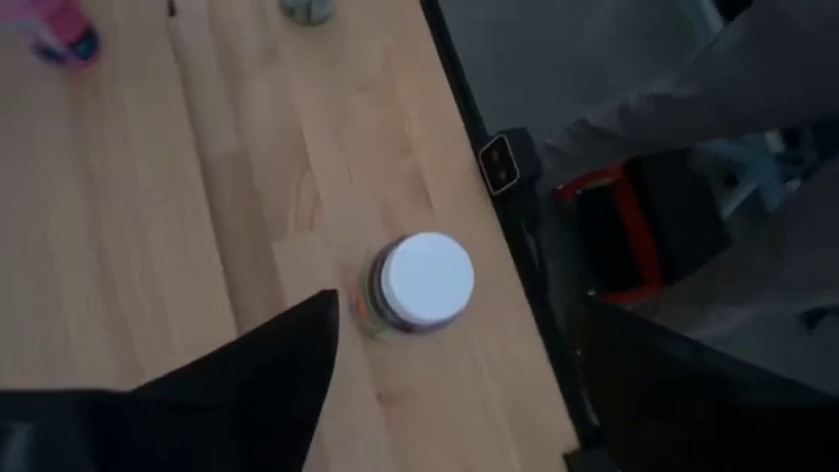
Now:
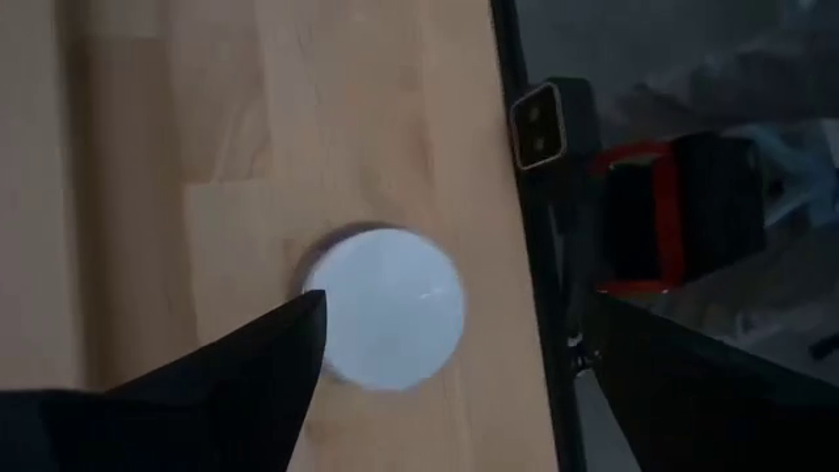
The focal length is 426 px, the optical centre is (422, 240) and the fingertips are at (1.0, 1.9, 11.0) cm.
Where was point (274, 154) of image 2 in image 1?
[324, 208]
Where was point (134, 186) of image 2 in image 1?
[240, 250]
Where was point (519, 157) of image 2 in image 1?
[491, 186]
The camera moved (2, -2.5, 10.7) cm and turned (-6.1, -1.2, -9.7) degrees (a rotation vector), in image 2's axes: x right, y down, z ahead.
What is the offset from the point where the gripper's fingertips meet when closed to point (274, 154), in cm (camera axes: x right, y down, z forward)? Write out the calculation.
Same point in image 1: (324, 208)
Lens distortion: small
Without the rotation = (324, 208) rotated by (6.1, 1.2, 9.7) degrees = (343, 147)
Disparity in x = 343 - 274 = 69 px
Pixels from centre = 343 - 422 = -79 px
Depth = (focal length * move right - pixels from centre * move ahead) / disparity = (426 * 2 - (-79) * 10.7) / 69 = (852 - (-845.3)) / 69 = 1697.3 / 69 = 24.6 cm
Right of the camera = (x - centre x) * depth / focal length = (274 - 422) * 24.6 / 426 = -8.5 cm
Down from the camera = (y - centre y) * depth / focal length = (154 - 240) * 24.6 / 426 = -5.0 cm
Offset = (right, down, depth) - fingertips = (-8.5, -5.0, 24.6) - (1.0, 1.9, 11.0) = (-9.5, -6.9, 13.6) cm
Is that point where the fingertips would close? no
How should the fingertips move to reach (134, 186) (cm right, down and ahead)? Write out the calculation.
Same point in image 1: (240, 250)
Lens distortion: small
Without the rotation = (240, 250) rotated by (6.1, 1.2, 9.7) degrees = (254, 175)
Disparity in x = 254 - 134 = 120 px
Pixels from centre = 254 - 422 = -168 px
Depth = (focal length * move right - pixels from centre * move ahead) / disparity = (426 * 2 - (-168) * 10.7) / 120 = (852 - (-1797.6)) / 120 = 2649.6 / 120 = 22.1 cm
Right of the camera ~ -15.1 cm
Down from the camera ~ -2.8 cm
Offset = (right, down, depth) - fingertips = (-15.1, -2.8, 22.1) - (1.0, 1.9, 11.0) = (-16.1, -4.7, 11.1) cm
Is that point where the fingertips would close? no
